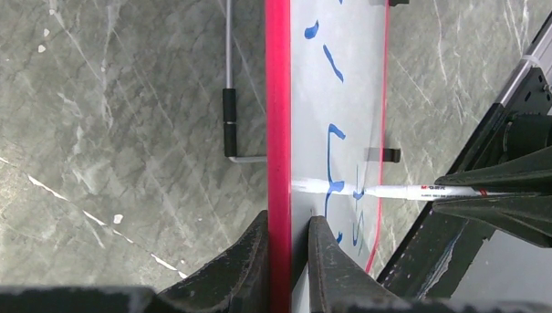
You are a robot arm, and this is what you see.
### Estimate how far from the lens the spot at pixel (250,270) is.
Options: 16 cm | 9 cm
9 cm

### what is distance between the spot at pixel (214,140) and the spot at pixel (250,270)
Options: 7 cm | 13 cm | 24 cm
24 cm

### How far back from the lens is the spot at pixel (47,130)?
Options: 10 cm | 16 cm | 27 cm | 6 cm
27 cm

### distance from camera to the spot at pixel (213,269)?
Options: 19 cm | 38 cm | 9 cm
9 cm

